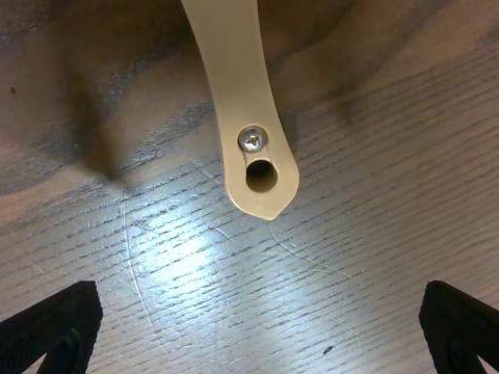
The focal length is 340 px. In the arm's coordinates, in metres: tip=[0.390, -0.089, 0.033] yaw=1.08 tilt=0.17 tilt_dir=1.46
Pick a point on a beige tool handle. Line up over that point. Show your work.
Beige tool handle: pixel (262, 178)
Going straight down, the gripper lands at: (240, 233)
Error right in the image ≈ 0.007 m
Error up in the image ≈ 0.027 m
Image right, in the arm's axes = (cos(yaw), sin(yaw)) = (cos(1.08), sin(1.08)) = (0.471, 0.882)
Image up, in the arm's axes = (-sin(yaw), cos(yaw)) = (-0.882, 0.471)
Move = error right × image right + error up × image up = 0.007 × (0.471, 0.882) + 0.027 × (-0.882, 0.471) = (-0.021, 0.019) m
New position = tip + move = (0.390, -0.089) + (-0.021, 0.019) = (0.369, -0.070) m
Distance to move = √((-0.021)² + 0.019²) = 0.028 m
Lined up before the move (within 0.02 m)? 0.028 ≥ 0.02, so no
